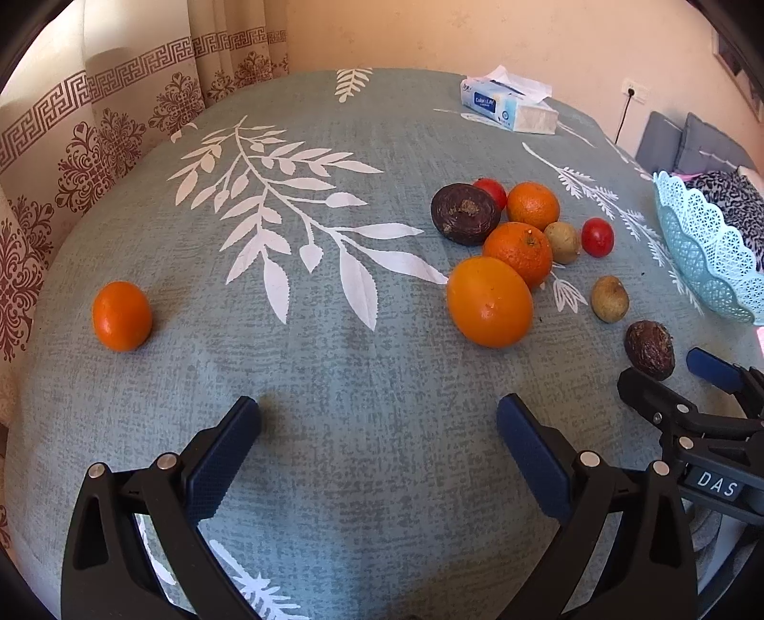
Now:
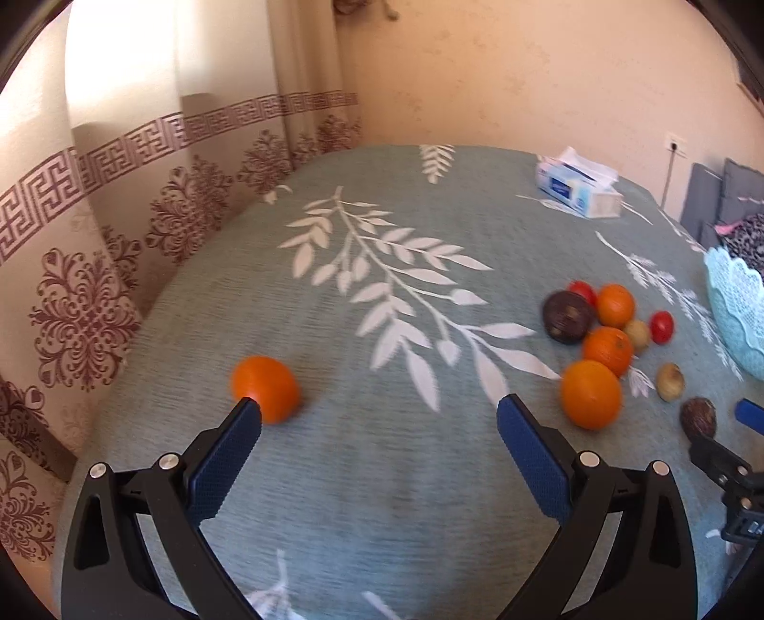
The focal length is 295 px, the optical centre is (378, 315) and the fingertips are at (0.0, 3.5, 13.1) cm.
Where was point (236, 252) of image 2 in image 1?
[130, 192]
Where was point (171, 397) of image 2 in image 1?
[59, 342]
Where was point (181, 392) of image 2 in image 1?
[66, 335]
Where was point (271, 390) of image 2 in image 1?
[122, 315]
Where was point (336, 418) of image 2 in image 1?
[183, 338]
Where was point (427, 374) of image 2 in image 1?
[282, 281]
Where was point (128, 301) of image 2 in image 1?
[35, 262]
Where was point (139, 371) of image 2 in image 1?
[40, 325]
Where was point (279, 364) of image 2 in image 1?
[136, 288]
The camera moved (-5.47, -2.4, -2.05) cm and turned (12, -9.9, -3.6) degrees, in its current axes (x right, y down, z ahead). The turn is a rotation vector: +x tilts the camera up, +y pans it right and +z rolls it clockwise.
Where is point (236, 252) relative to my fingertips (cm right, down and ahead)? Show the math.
Same point in image 1: (130, 192)
Lens distortion: too large to triangulate
Depth ≈ 28.1 cm
Right of the camera ≈ -15.0 cm
Down from the camera ≈ -6.7 cm
Offset = (right, down, depth) − fingertips = (-15.0, -6.7, 28.1) − (0.0, 3.5, 13.1) = (-15.0, -10.2, 15.0) cm
Between the fingers? no
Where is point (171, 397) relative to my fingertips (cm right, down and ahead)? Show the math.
Same point in image 1: (59, 342)
Lens distortion: too large to triangulate
Depth ≈ 15.6 cm
Right of the camera ≈ -13.9 cm
Down from the camera ≈ 5.5 cm
Offset = (right, down, depth) − fingertips = (-13.9, 5.5, 15.6) − (0.0, 3.5, 13.1) = (-13.9, 2.0, 2.5) cm
Between the fingers? no
